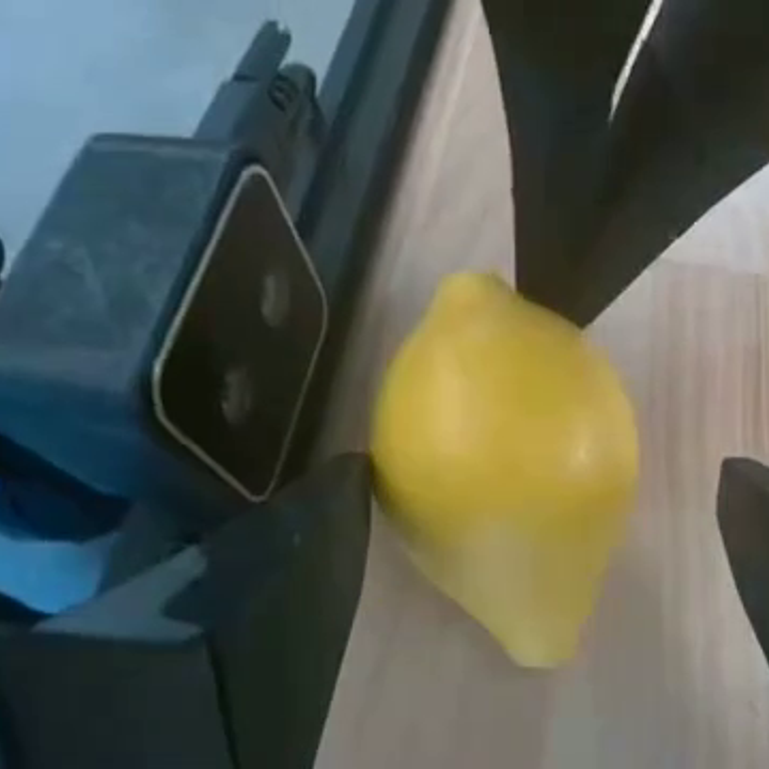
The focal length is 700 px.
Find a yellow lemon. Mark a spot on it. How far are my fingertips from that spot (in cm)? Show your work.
Where the fingertips would meet: pixel (556, 500), depth: about 10.9 cm
Yellow lemon: pixel (505, 424), depth: about 9.8 cm
Ahead = object depth - fingertip depth = 9.8 - 10.9 = -1.1 cm
Right of the fingertips: about -0.8 cm
Down from the fingertips: about -1.3 cm
Total distance = sqrt(ahead^2 + right^2 + down^2) = sqrt((-1.1)^2 + (-0.8)^2 + (-1.3)^2) = 1.9 cm
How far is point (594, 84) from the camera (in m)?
0.086
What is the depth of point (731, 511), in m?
0.103
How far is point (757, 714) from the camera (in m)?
0.109
